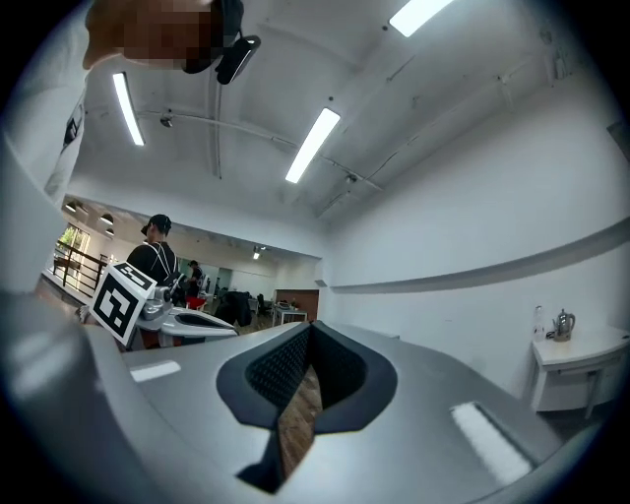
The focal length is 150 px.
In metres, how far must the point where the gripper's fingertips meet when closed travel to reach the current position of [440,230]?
1.952

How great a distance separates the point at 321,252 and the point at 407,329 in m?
2.403

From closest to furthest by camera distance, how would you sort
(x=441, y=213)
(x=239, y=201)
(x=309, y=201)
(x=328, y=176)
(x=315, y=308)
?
(x=441, y=213)
(x=328, y=176)
(x=239, y=201)
(x=309, y=201)
(x=315, y=308)

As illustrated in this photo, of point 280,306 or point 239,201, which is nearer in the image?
point 239,201

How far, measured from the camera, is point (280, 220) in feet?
10.718

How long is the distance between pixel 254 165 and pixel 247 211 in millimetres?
944

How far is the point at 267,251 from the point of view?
5.552 meters

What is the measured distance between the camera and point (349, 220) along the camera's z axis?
121.55 inches

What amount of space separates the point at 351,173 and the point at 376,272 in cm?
153.3

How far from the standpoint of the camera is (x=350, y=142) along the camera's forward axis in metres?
1.874

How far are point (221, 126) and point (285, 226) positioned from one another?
2.269 metres

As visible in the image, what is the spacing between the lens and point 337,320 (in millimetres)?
2993

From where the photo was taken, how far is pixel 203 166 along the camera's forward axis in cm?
259.7

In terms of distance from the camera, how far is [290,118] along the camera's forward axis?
5.526 feet

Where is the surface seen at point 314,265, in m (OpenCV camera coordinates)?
(0.013, 0.451, 4.410)

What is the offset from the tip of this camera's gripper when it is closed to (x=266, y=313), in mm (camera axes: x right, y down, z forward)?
(-2016, 2633, 5772)

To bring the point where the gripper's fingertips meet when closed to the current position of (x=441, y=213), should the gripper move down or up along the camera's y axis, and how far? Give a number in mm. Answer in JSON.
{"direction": "up", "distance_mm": 485}

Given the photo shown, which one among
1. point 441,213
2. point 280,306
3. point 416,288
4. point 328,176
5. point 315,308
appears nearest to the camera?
point 441,213

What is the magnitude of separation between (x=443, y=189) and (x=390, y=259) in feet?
3.776

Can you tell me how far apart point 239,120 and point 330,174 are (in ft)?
5.693

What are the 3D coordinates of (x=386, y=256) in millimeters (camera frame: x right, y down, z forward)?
(1064, 92, 2067)

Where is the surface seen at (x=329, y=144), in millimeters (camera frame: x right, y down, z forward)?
(228, -1593, 1960)

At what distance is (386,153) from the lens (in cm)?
187.3

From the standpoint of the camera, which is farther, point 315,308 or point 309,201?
point 315,308

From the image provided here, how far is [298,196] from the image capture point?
126.20 inches

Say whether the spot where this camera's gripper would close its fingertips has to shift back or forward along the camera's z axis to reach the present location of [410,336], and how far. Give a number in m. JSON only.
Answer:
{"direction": "forward", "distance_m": 1.437}

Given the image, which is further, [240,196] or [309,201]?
[309,201]
